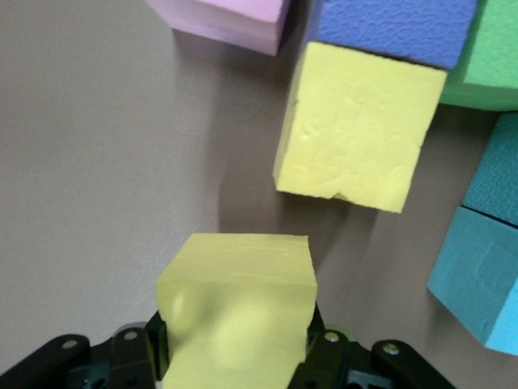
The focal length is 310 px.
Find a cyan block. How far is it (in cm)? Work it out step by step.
Position in the image: (473, 275)
Opposite edges: (473, 211), (473, 335)
Size in pixels = 335 − 211 = 124 px
Actual size ≈ 6.8 cm
Distance from the camera = focal length × actual size / size in pixels = 310 × 6.8 / 124 = 17.0 cm
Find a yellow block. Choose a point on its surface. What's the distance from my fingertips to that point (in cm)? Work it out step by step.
Where the fingertips would meet: at (241, 316), depth ≈ 16.4 cm
Yellow block: at (360, 111), depth ≈ 13.0 cm
Forward = object depth − fingertip depth = 13.0 − 16.4 = -3.4 cm
Right of the fingertips ≈ 5.1 cm
Down from the fingertips ≈ -9.8 cm
Total distance = √(forward² + right² + down²) = √((-3.4)² + 5.1² + (-9.8)²) = 11.6 cm
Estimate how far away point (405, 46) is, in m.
0.122
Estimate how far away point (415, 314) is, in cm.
21.6
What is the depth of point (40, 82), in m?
0.186
